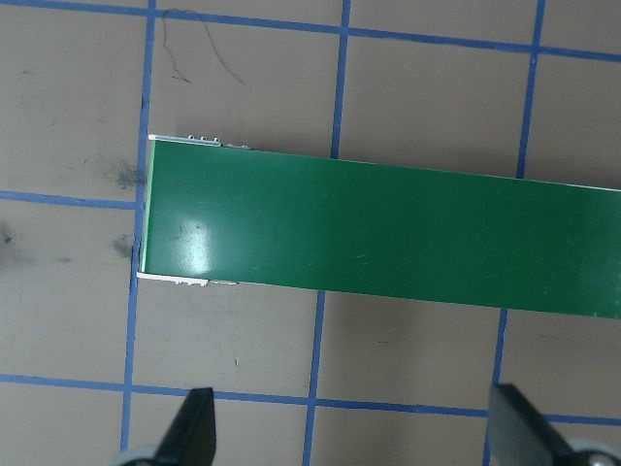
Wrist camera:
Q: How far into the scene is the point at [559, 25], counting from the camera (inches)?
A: 22.5 in
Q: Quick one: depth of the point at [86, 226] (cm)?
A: 57.2 cm
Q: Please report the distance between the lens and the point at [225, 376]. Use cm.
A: 58.6 cm
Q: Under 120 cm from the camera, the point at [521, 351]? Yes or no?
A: yes
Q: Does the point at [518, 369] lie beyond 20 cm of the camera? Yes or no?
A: yes
